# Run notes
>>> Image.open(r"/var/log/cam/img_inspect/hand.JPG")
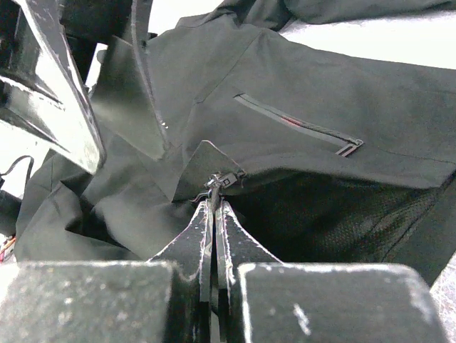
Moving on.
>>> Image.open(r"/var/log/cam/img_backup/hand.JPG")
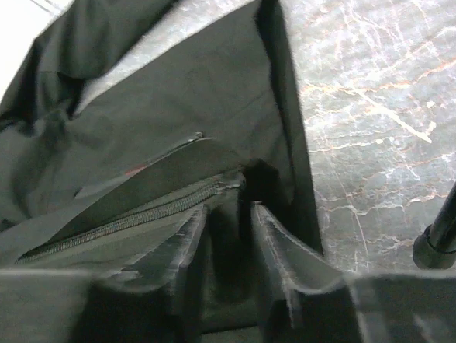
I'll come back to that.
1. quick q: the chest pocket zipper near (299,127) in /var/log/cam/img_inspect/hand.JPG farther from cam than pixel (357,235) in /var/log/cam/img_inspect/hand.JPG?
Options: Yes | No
Yes
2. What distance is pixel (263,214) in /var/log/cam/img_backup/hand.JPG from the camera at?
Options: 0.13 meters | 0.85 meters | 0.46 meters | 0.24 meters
0.13 meters
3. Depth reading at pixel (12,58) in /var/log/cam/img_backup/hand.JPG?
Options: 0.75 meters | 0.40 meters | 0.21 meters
0.75 meters
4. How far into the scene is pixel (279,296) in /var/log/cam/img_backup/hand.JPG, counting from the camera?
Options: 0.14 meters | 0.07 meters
0.07 meters
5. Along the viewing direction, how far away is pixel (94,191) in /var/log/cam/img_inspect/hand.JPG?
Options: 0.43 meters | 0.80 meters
0.43 meters
